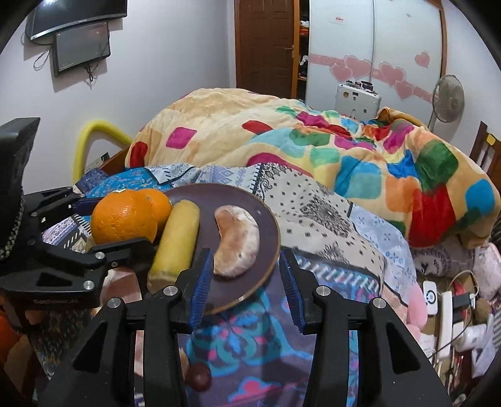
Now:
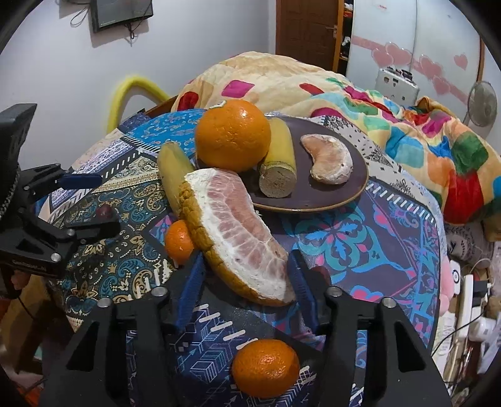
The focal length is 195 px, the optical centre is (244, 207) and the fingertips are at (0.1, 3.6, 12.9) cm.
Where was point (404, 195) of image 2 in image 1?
[333, 263]
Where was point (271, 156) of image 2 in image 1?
[157, 262]
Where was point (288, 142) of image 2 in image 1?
[187, 232]
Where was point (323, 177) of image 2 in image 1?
[219, 272]
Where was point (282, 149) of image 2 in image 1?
[168, 252]
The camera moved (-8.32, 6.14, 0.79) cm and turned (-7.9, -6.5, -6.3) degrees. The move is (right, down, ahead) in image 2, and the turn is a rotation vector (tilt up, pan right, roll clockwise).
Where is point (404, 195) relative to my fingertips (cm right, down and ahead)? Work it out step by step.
In image 1: (333, 263)
Lens distortion: too large to triangulate
Depth by eye ≈ 17.8 cm
Right of the camera ≈ 19.6 cm
Down from the camera ≈ -1.4 cm
From the fingertips = (right, down, depth) - fingertips = (19.6, -1.4, 17.8) - (0.1, 3.6, 12.9) = (19.5, -5.0, 4.9) cm
Is that point where the fingertips would close? no
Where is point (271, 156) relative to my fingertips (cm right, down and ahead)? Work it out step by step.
In image 1: (157, 262)
Lens distortion: too large to triangulate
Depth by eye ≈ 16.0 cm
Right of the camera ≈ 2.3 cm
Down from the camera ≈ -4.4 cm
From the fingertips = (right, down, depth) - fingertips = (2.3, -4.4, 16.0) - (0.1, 3.6, 12.9) = (2.2, -8.0, 3.1) cm
Is that point where the fingertips would close? no
